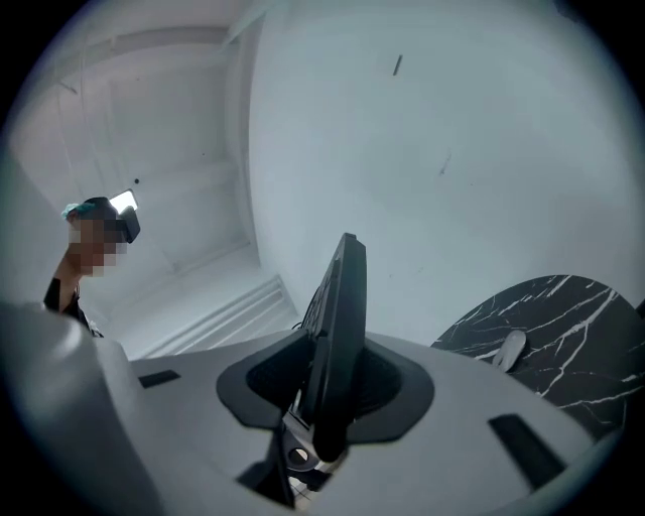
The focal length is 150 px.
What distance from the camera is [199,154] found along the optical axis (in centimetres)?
136.2

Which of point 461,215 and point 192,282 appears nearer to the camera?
point 461,215

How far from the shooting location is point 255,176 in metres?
1.28

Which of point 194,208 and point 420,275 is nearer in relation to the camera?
point 420,275

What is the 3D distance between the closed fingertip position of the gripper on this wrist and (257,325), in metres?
2.15

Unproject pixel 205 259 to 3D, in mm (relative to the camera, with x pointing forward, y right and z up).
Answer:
(2170, -2032, -41)

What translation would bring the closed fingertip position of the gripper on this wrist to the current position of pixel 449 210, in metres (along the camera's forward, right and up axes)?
(0.298, 0.412, 0.207)

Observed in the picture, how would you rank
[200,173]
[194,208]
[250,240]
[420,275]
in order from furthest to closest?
[250,240] → [194,208] → [200,173] → [420,275]

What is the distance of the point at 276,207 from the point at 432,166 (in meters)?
1.13

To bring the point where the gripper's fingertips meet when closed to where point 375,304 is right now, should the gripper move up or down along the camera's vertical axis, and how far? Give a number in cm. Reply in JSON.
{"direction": "down", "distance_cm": 22.7}

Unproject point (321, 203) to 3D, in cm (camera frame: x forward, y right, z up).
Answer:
(81.9, -2.1, 30.1)

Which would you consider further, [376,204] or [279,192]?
[279,192]

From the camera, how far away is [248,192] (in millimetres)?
1863

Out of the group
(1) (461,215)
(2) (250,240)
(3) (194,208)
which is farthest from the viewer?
(2) (250,240)

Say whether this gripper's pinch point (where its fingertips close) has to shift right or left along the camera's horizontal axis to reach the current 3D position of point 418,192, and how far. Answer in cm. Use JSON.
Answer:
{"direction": "right", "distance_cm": 32.9}

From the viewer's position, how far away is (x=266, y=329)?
1.85 m

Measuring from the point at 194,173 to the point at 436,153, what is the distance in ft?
7.70

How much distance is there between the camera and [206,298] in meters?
1.78

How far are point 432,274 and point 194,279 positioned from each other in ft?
9.33

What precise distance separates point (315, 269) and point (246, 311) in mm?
1282

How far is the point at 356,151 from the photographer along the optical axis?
0.55 metres

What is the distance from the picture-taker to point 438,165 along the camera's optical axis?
37.0 centimetres

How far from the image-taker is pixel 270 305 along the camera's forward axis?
205.3 cm

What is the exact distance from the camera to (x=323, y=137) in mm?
619

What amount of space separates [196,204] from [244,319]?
1751 mm

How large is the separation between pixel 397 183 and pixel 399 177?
0.02 meters

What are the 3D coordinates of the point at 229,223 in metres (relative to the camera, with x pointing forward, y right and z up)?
(2.277, -1.623, 0.570)
